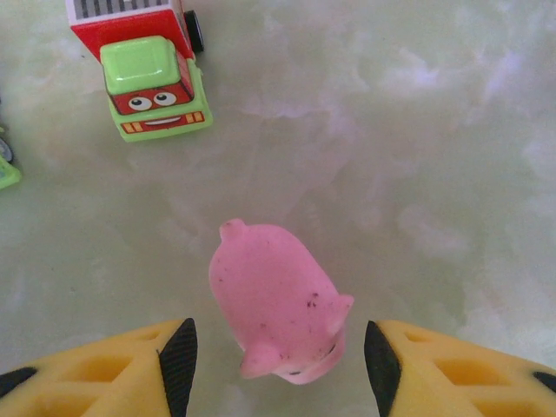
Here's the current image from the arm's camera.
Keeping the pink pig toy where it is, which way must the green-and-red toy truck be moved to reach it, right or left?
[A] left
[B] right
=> [B] right
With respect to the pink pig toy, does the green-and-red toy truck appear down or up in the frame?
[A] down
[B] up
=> [B] up
